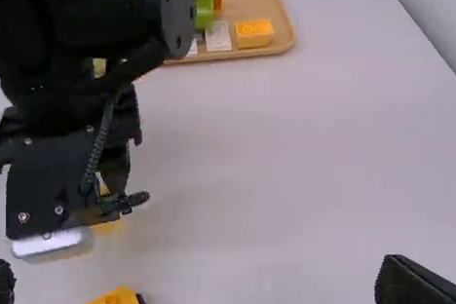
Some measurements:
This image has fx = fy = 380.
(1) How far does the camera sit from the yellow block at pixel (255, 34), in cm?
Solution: around 49.6 cm
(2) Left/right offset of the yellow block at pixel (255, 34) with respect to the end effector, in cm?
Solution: 7.6 cm right
